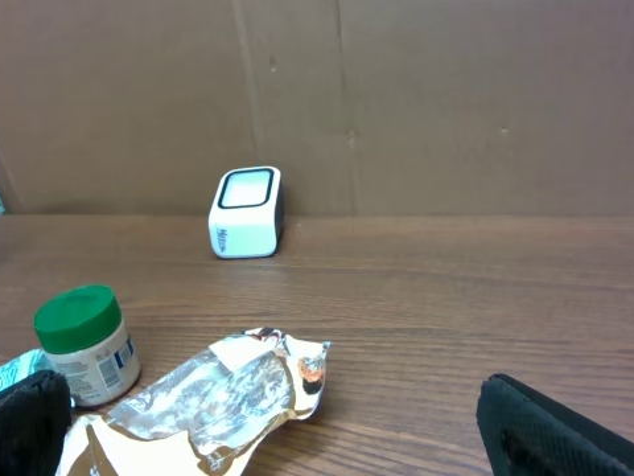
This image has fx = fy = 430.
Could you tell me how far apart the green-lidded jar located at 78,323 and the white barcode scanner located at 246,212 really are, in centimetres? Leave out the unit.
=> 26.8
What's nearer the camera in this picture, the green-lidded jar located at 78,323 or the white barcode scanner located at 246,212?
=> green-lidded jar
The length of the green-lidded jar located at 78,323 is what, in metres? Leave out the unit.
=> 0.098
